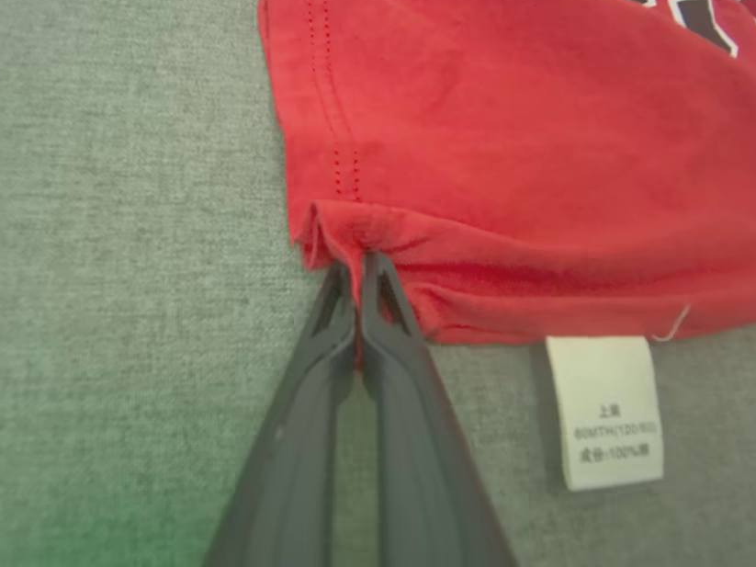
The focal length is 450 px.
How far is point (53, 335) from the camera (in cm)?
8.8
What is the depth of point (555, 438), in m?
0.102
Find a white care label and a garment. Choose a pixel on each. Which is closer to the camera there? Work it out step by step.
White care label: at (603, 368), depth ≈ 10.7 cm
Garment: at (607, 124), depth ≈ 14.8 cm
Compare the depths: 10.7 < 14.8
Closer to the camera: white care label
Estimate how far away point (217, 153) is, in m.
0.116
